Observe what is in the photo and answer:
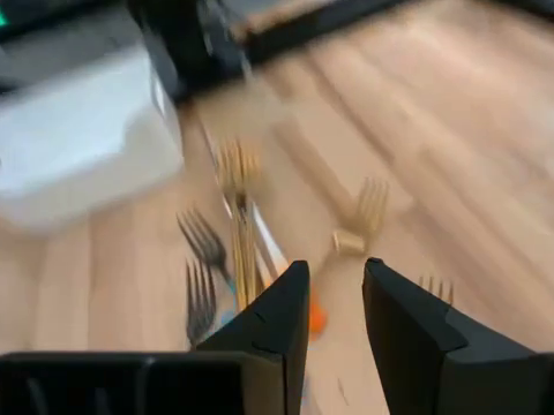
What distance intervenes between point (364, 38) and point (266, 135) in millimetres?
202

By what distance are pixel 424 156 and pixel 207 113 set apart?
264 millimetres

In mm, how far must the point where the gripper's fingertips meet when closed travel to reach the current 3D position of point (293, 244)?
186

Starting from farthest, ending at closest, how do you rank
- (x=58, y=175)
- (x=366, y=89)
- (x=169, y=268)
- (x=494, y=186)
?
(x=366, y=89), (x=58, y=175), (x=169, y=268), (x=494, y=186)

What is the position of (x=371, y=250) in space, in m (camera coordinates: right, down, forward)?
(0.069, 0.032, 0.270)

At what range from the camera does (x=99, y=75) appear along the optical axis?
426mm

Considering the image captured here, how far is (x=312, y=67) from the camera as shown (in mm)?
461

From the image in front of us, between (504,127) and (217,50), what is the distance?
13.77 inches

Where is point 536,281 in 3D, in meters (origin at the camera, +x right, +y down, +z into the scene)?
(0.162, 0.047, 0.220)

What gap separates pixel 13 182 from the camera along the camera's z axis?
420 mm

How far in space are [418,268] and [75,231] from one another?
12.80 inches

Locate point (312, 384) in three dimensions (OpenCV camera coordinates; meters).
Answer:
(0.021, 0.107, 0.223)

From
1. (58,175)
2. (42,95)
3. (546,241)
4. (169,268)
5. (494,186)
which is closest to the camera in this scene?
(546,241)

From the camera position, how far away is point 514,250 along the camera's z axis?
237 mm

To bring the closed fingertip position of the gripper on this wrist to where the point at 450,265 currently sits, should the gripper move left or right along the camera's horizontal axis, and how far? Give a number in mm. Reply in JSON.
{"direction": "right", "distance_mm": 99}

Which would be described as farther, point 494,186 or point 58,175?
point 58,175

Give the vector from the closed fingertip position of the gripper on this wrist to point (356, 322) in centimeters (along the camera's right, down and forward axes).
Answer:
(3.3, 5.5, 13.2)

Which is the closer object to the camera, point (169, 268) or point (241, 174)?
point (169, 268)

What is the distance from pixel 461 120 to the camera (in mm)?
329

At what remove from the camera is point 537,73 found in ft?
1.114

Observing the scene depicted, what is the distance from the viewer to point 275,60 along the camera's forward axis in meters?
0.498

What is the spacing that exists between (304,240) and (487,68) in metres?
0.266

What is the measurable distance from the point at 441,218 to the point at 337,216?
79mm

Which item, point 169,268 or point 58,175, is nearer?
point 169,268

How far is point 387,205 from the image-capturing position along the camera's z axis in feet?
0.959

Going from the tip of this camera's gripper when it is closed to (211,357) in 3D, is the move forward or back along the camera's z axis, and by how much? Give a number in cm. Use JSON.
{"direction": "back", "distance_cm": 7.3}

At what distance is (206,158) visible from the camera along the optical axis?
1.314ft
